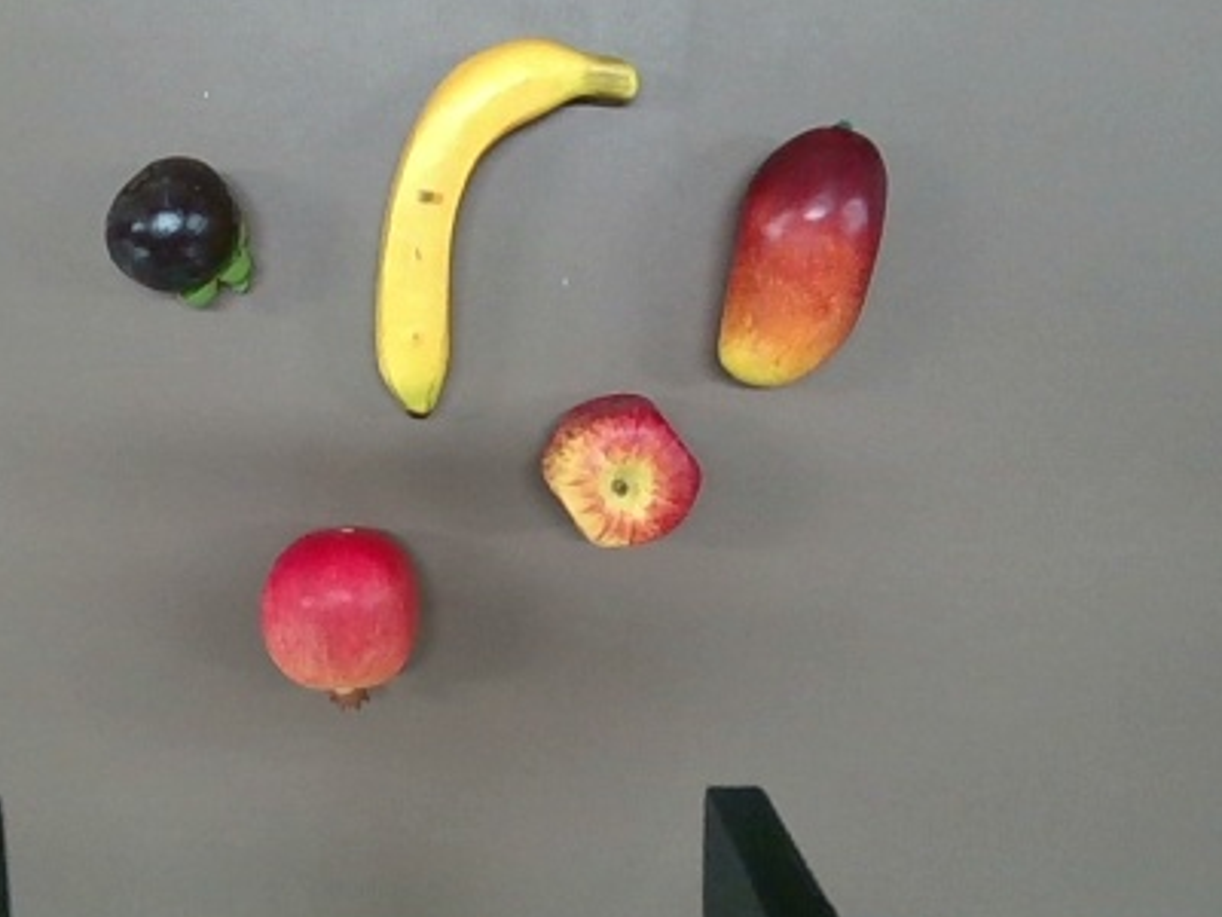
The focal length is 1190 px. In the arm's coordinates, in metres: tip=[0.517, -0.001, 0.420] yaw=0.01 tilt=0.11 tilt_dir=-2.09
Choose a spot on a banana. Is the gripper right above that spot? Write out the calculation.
Banana: pixel (520, 81)
Spot straight below the gripper: (463, 340)
Error right in the image ≈ 0.028 m
Error up in the image ≈ 0.123 m
Image right, in the arm's axes = (cos(yaw), sin(yaw)) = (cos(0.01), sin(0.01)) = (1.000, 0.010)
Image up, in the arm's axes = (-sin(yaw), cos(yaw)) = (-0.010, 1.000)
Move = error right × image right + error up × image up = 0.028 × (1.000, 0.010) + 0.123 × (-0.010, 1.000) = (0.027, 0.123) m
Target = tip + move = (0.517, -0.001) + (0.027, 0.123) = (0.544, 0.122) m
Distance to move = √(0.027² + 0.123²) = 0.126 m
Lined up (within 0.02 m)? 0.126 ≥ 0.02, so no
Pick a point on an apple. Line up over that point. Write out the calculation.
Apple: pixel (621, 466)
Spot straight below the gripper: (463, 340)
Error right in the image ≈ 0.073 m
Error up in the image ≈ -0.050 m
Image right, in the arm's axes = (cos(yaw), sin(yaw)) = (cos(0.01), sin(0.01)) = (1.000, 0.010)
Image up, in the arm's axes = (-sin(yaw), cos(yaw)) = (-0.010, 1.000)
Move = error right × image right + error up × image up = 0.073 × (1.000, 0.010) + (-0.050) × (-0.010, 1.000) = (0.073, -0.049) m
Target = tip + move = (0.517, -0.001) + (0.073, -0.049) = (0.590, -0.050) m
Distance to move = √(0.073² + (-0.049)²) = 0.088 m
Lined up before the move (within 0.02 m)? 0.088 ≥ 0.02, so no
